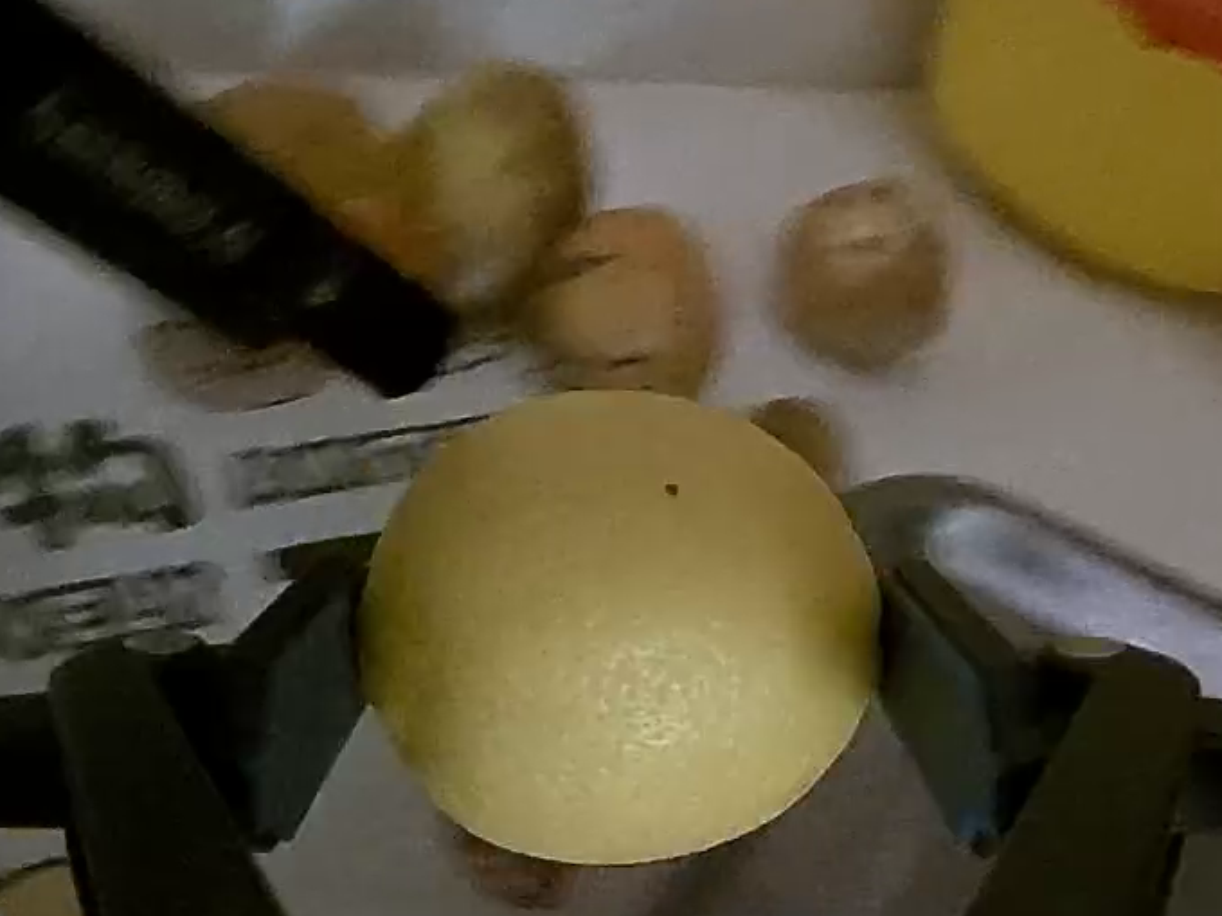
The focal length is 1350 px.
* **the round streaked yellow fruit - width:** 2 inches
